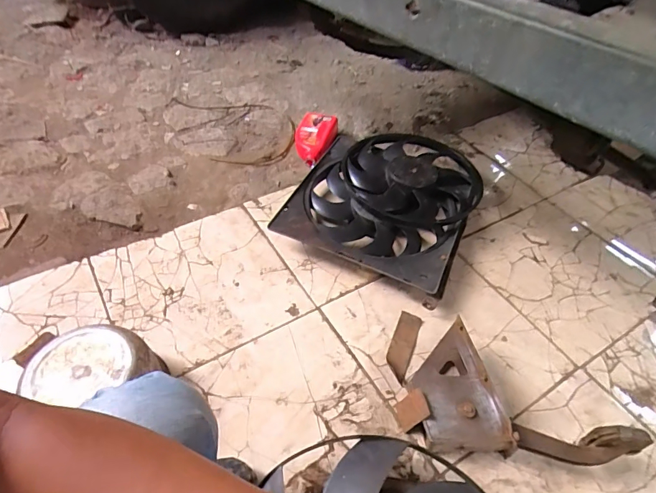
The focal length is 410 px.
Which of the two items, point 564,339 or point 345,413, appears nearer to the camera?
point 345,413

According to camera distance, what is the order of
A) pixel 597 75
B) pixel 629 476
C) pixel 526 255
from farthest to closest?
1. pixel 526 255
2. pixel 629 476
3. pixel 597 75

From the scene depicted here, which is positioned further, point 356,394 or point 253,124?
point 253,124

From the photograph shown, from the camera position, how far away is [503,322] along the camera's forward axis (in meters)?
0.910

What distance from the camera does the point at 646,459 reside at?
72.7 centimetres

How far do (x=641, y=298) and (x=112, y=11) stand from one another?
1850mm

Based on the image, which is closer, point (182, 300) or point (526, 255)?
point (182, 300)

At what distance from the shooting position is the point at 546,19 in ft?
1.732

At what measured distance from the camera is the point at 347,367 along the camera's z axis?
32.54 inches

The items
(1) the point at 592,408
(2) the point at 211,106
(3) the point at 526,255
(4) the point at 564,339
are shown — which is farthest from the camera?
(2) the point at 211,106

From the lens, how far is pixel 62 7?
159.5cm

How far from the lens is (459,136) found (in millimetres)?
1308

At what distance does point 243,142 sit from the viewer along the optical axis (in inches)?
51.01

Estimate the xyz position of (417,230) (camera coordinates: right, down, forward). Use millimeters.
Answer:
(226, -38, 1040)

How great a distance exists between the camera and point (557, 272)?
39.63 inches

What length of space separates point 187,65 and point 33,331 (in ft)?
3.318

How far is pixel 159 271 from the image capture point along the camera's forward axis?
0.922m

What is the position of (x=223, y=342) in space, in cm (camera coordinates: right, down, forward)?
(-21.4, 19.7, 83.3)

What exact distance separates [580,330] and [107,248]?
1.083m

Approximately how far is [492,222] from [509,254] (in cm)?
10.9

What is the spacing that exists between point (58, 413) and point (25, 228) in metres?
0.864

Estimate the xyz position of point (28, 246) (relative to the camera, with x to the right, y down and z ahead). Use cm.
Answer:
(-66.9, 0.0, 90.4)

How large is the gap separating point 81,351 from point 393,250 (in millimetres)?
693
